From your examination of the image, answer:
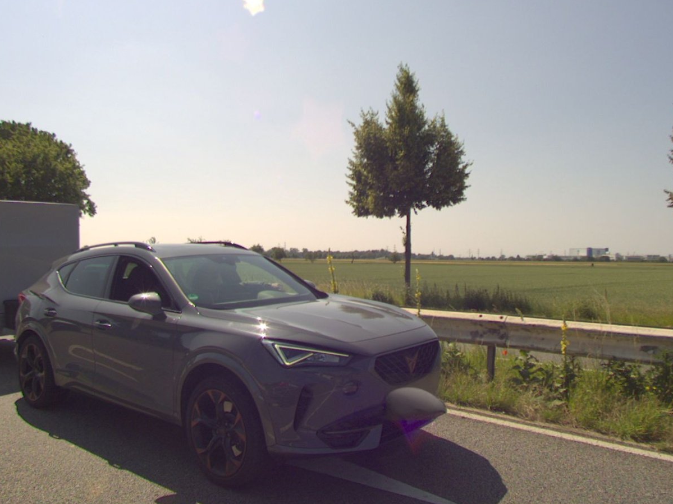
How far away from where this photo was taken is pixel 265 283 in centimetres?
531

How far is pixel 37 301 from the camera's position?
5.02 meters

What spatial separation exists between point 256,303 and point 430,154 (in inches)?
806

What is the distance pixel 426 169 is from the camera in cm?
2357

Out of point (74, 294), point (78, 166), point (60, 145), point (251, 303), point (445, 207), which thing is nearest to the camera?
point (251, 303)

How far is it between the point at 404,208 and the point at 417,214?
1.12 m

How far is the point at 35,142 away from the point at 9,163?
5441 millimetres

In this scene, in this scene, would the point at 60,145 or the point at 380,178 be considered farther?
the point at 60,145

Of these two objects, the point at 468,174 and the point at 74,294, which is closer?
the point at 74,294

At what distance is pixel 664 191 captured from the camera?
17.6m

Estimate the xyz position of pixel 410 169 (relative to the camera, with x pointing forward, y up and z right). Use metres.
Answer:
(22.11, 3.17, 2.88)

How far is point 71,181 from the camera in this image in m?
47.9

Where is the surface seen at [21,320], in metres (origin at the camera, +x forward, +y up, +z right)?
(5.16, -0.63, -3.01)

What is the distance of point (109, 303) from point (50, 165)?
43.9 meters

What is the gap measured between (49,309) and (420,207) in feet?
64.0

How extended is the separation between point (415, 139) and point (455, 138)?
1673mm

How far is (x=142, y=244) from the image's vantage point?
519 cm

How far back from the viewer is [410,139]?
22414 millimetres

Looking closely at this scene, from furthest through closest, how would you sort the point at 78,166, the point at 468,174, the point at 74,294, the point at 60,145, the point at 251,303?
the point at 60,145
the point at 78,166
the point at 468,174
the point at 74,294
the point at 251,303

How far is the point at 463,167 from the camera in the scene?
23.4m

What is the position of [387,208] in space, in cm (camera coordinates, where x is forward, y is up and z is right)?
(2268, 172, 202)

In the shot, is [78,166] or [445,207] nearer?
[445,207]

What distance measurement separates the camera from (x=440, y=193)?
2245 cm
